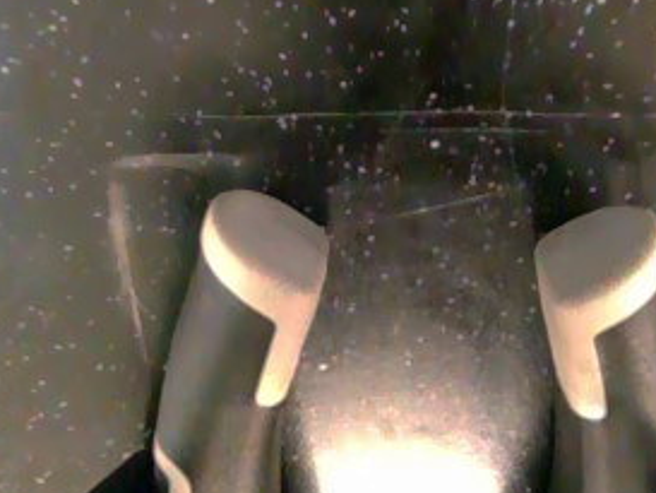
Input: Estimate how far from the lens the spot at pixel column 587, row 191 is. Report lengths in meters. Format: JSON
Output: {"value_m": 0.078}
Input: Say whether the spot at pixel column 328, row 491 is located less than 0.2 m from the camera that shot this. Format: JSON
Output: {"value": true}
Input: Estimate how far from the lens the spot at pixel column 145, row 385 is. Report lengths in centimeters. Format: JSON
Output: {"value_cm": 9.2}
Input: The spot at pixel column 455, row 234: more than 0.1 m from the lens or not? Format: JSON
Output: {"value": false}
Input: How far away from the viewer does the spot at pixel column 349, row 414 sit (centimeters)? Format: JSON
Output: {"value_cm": 9.1}
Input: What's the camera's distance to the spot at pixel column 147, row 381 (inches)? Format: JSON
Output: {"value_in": 3.6}
